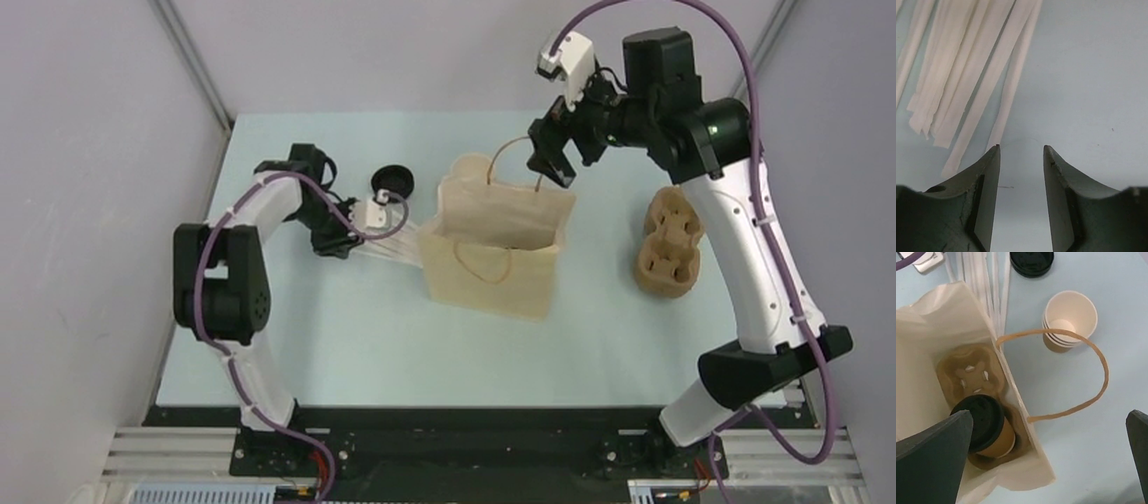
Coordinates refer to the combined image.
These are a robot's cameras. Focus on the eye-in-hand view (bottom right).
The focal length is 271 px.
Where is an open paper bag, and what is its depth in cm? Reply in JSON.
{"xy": [903, 361], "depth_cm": 33.3}
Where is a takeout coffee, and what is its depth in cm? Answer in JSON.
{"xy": [987, 424], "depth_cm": 38.3}
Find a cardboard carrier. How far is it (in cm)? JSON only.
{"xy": [968, 377], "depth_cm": 50.7}
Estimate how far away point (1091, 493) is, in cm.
51.4
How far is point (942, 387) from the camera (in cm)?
47.0
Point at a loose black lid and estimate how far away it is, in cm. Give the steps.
Location: (1030, 255)
Edge pixels: (1010, 255), (1053, 255)
Span in the image = 1053 − 1010 = 43 px
Actual span ≈ 8.9 cm
Depth = focal length × actual span / span in the image = 271 × 8.9 / 43 = 56.1 cm
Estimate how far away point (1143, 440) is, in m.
0.124
